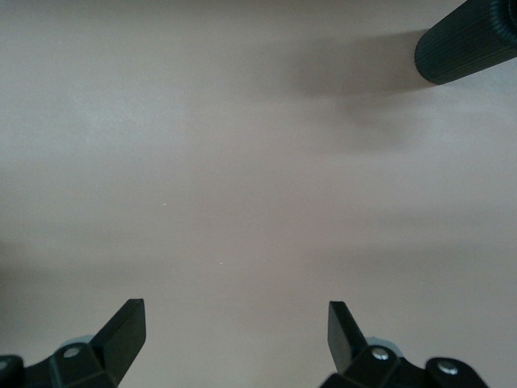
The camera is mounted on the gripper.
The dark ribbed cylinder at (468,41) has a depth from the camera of 39 cm.
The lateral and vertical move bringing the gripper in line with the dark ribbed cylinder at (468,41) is 28 cm to the right and 23 cm up.
